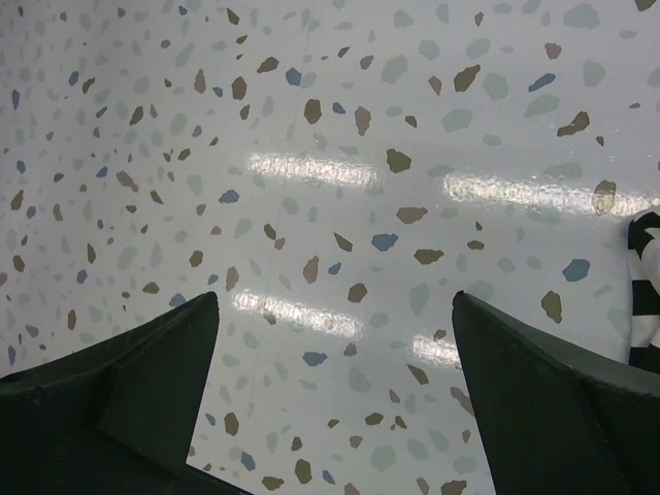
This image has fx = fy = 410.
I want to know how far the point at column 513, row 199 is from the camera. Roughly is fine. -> Estimated at 0.26 m.
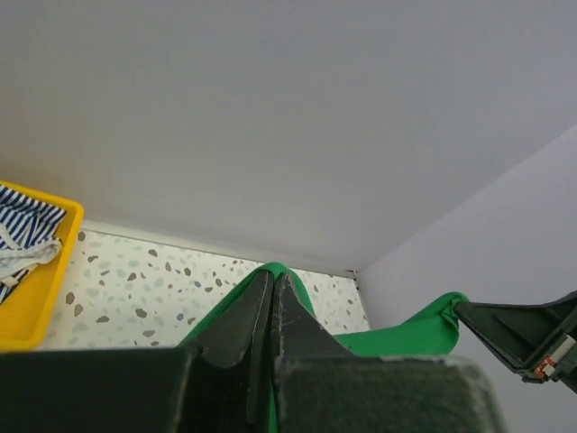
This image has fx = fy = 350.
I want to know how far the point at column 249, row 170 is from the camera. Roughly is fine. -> Estimated at 0.64 m.
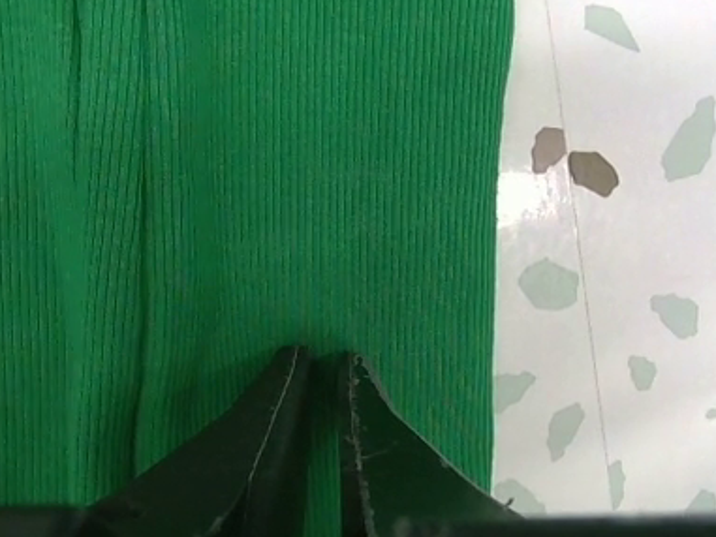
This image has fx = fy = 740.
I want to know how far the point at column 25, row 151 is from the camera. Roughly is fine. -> Estimated at 0.13 m.
